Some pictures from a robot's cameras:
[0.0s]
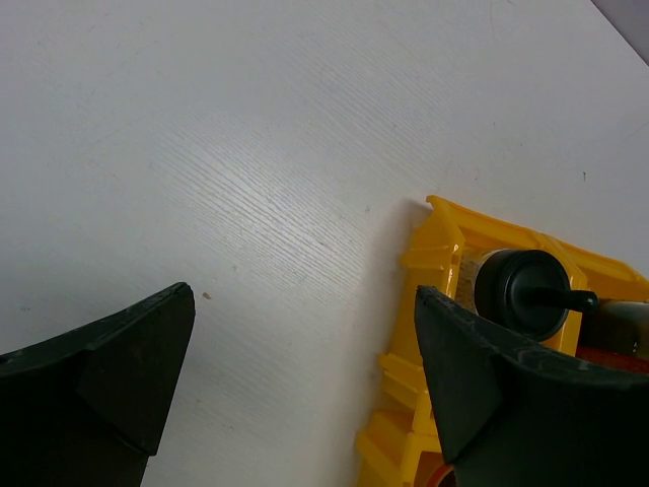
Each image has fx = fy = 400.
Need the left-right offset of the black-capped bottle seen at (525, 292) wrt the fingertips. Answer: Right 14.1 centimetres.
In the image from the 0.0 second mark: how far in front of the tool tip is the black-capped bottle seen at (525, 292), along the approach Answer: 6.0 centimetres.
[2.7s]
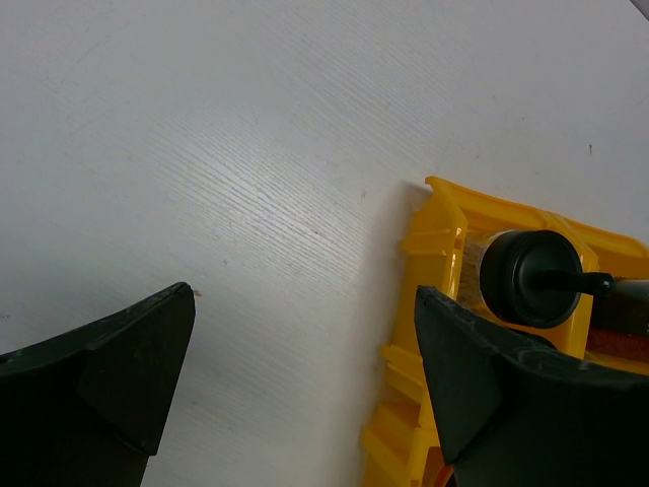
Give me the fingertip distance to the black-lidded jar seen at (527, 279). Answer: 16.1 centimetres.
